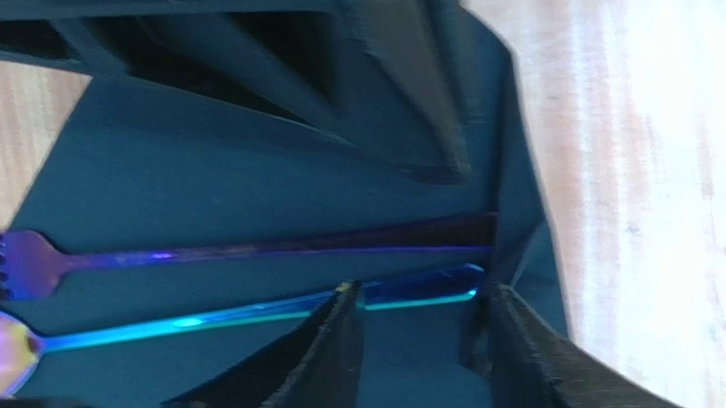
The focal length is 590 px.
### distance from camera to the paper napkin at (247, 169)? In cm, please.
19.5 cm

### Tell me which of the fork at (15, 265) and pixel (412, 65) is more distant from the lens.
the fork at (15, 265)

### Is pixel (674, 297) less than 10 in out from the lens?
yes

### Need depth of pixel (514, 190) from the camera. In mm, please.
179 mm

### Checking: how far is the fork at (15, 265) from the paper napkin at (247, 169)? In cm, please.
8.9 cm

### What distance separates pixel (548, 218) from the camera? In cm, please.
17.8 cm

